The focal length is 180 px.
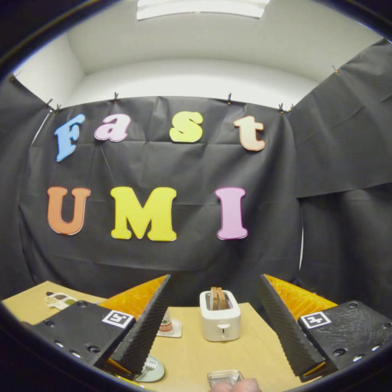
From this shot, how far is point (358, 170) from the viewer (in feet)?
1.434

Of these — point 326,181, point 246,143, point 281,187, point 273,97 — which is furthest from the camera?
point 273,97

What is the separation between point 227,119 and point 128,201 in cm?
85.5

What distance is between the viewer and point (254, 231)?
879 mm

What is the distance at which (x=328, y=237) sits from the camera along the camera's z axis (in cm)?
60.1

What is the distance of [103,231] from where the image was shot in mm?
824

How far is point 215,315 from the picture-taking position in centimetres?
39.6

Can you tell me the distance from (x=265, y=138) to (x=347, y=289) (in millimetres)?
1091

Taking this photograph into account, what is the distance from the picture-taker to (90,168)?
0.893 m

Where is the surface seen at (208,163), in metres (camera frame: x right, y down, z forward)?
(0.066, -0.208, 0.969)

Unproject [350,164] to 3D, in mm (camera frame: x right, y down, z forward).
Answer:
(603, -154, 482)

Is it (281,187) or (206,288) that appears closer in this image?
(206,288)

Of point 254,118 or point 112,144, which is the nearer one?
point 112,144

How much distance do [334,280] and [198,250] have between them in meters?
0.685

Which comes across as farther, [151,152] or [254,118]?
[254,118]

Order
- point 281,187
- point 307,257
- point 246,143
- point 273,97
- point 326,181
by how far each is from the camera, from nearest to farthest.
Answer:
point 326,181, point 307,257, point 281,187, point 246,143, point 273,97

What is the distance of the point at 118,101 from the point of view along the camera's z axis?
1.017m

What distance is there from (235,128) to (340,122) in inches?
26.27

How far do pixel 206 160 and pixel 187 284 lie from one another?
77.6 centimetres

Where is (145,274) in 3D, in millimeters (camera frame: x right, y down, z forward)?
(-267, 451, 783)

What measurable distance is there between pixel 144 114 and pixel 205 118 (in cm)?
40.6

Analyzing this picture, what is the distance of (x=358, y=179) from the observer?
440 mm

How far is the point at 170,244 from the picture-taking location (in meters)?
0.841
